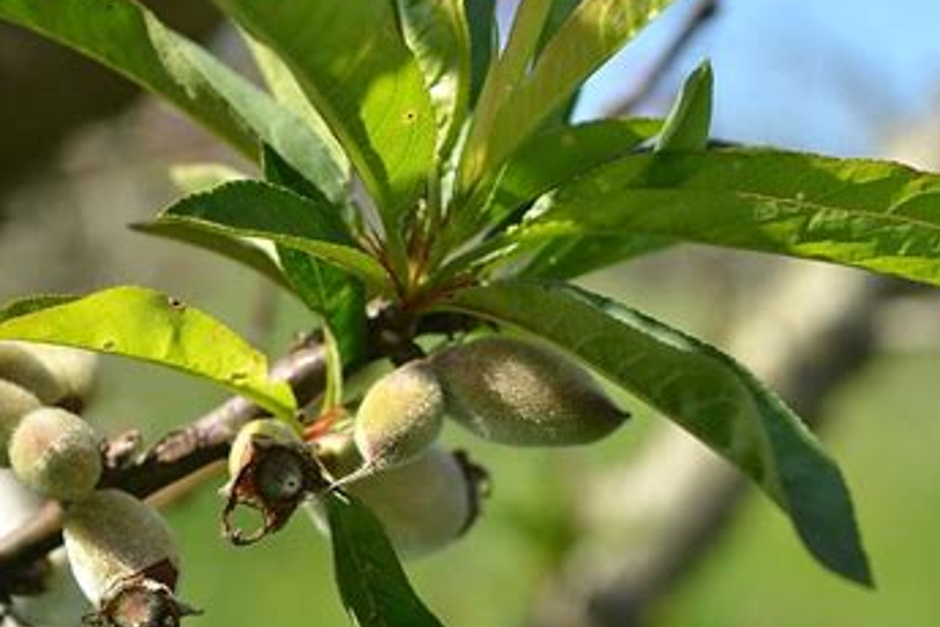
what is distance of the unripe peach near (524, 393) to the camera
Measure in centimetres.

30.5 cm.

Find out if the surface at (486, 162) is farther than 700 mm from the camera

No.

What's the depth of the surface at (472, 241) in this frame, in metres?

0.331 m.

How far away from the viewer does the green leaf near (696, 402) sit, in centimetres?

29.4 cm.

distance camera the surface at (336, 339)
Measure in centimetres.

31.9 cm.

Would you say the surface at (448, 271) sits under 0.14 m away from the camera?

No.

